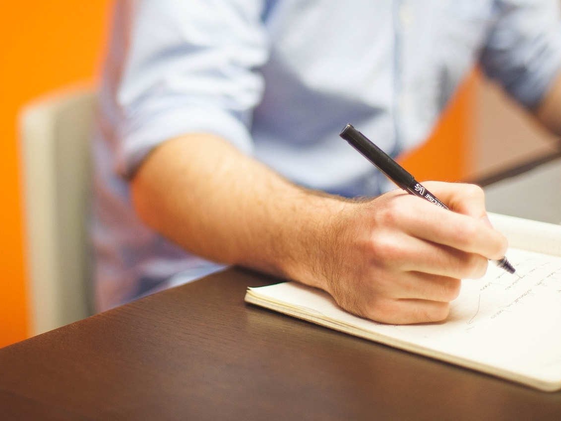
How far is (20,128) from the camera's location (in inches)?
33.2

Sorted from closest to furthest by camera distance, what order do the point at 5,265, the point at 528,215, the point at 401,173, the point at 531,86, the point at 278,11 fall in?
the point at 401,173 < the point at 528,215 < the point at 278,11 < the point at 531,86 < the point at 5,265

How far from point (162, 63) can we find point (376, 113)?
1.19 feet

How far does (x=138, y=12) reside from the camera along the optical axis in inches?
29.3

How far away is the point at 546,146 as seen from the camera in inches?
104

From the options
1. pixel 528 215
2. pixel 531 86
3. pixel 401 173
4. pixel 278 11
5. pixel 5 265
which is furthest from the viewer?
pixel 5 265

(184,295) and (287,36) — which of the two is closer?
(184,295)

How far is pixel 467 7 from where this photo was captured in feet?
3.46

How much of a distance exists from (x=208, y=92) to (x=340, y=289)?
13.5 inches

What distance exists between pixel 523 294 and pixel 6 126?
124 cm

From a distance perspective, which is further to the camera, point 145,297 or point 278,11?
point 278,11

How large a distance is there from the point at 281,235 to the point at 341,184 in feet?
1.49

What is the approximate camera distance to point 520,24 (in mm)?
1171

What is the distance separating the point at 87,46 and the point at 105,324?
3.98 ft

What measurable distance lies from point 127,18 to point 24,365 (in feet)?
1.60

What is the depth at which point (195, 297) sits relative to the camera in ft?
1.70

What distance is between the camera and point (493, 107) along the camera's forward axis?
270cm

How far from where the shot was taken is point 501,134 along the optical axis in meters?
2.71

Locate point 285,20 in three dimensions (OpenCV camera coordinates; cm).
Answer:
(1, -25, 88)

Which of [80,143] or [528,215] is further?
[80,143]

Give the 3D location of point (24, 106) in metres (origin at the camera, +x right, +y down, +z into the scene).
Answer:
(-0.56, -0.23, 1.44)

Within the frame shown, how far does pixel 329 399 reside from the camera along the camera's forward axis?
0.37 m

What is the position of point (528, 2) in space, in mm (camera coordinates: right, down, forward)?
(410, -345, 1154)
